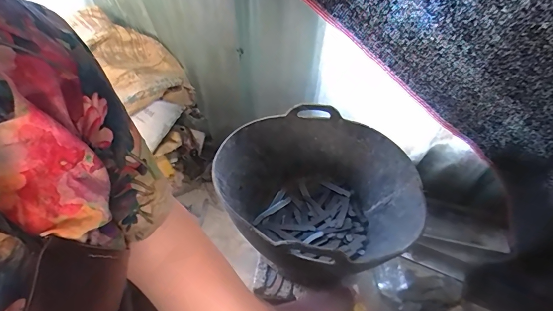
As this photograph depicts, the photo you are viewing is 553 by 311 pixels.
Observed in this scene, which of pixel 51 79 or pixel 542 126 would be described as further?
pixel 542 126

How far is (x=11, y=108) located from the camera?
19.9 cm

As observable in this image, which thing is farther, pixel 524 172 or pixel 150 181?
pixel 524 172

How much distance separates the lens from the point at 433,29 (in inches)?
28.28

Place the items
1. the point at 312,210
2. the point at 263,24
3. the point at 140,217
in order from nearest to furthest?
the point at 140,217 → the point at 312,210 → the point at 263,24

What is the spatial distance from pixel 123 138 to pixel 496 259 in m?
1.311

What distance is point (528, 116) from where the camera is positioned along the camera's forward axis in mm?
887

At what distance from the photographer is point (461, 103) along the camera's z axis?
860 millimetres

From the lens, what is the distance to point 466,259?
1.176 m

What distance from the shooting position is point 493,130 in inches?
37.02

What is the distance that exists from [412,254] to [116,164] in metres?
1.140

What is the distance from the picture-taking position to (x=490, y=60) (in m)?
0.757

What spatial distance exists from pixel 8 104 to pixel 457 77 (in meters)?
0.856

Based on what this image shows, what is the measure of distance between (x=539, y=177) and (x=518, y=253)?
0.336 meters

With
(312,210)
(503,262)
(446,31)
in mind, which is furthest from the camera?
(503,262)

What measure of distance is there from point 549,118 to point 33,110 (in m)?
1.107

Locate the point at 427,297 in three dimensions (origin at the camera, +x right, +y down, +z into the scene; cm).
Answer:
(49.8, 46.8, 110.7)

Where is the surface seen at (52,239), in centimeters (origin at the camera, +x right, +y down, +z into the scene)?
(-14.2, 5.3, 21.3)

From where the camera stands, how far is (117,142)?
26.9cm

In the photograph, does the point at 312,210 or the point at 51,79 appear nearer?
the point at 51,79

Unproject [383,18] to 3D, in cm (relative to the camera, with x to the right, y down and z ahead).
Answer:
(22.5, -28.9, 70.8)

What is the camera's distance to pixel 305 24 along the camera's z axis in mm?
897

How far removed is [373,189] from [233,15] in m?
0.609
